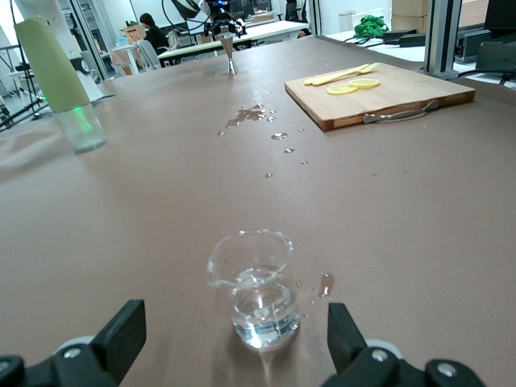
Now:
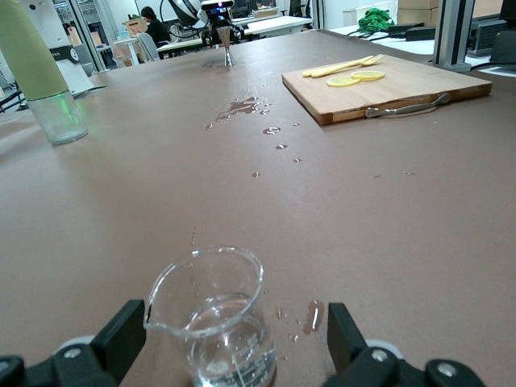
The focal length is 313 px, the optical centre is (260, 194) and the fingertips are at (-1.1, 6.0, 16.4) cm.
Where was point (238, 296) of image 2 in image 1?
[271, 268]
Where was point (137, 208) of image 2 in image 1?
[165, 206]
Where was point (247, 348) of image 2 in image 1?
[282, 299]
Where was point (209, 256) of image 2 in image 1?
[250, 236]
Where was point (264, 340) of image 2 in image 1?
[289, 301]
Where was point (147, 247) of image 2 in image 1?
[181, 238]
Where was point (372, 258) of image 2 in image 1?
[371, 241]
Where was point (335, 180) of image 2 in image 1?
[339, 178]
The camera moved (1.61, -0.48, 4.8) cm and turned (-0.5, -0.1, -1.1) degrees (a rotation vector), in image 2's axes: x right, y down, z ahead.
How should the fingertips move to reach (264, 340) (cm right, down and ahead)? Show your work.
Same point in image 1: (289, 301)
Lens distortion: small
With the camera's turn undone = (289, 301) rotated by (0.5, 0.1, 1.1) degrees = (287, 299)
Parallax in y = 299 - 340 = -41 px
Pixels from centre = 299 - 194 = 105 px
Depth = (focal length * move down - pixels from centre * move ahead) / parallax = (313 * (-0.48) - 105 * 4.8) / (-41) = (-150.24 - 504) / (-41) = -654.24 / (-41) = 16.0 cm
Right of the camera = (x - centre x) * depth / focal length = (264 - 260) * 16.0 / 313 = 0.2 cm
Down from the camera = (y - centre y) * depth / focal length = (340 - 194) * 16.0 / 313 = 7.5 cm
Offset = (right, down, depth) - fingertips = (0.2, 7.5, 16.0) - (-1.1, 6.0, 16.4) = (1.3, 1.5, -0.4) cm
Would the fingertips close on that exact spot? maybe
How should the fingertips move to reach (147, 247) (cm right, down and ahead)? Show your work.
Same point in image 1: (181, 238)
Lens distortion: small
With the camera's turn undone = (181, 238) rotated by (0.5, 0.1, 1.1) degrees = (181, 234)
Parallax in x = 181 - 147 = 34 px
Pixels from centre = 181 - 260 = -79 px
Depth = (focal length * move right - pixels from centre * move ahead) / parallax = (313 * 1.61 - (-79) * 4.8) / 34 = (503.93 - (-379.2)) / 34 = 883.13 / 34 = 26.0 cm
Right of the camera = (x - centre x) * depth / focal length = (147 - 260) * 26.0 / 313 = -9.4 cm
Down from the camera = (y - centre y) * depth / focal length = (247 - 194) * 26.0 / 313 = 4.4 cm
Offset = (right, down, depth) - fingertips = (-9.4, 4.4, 26.0) - (-1.1, 6.0, 16.4) = (-8.3, -1.6, 9.6) cm
Would the fingertips close on that exact spot? no
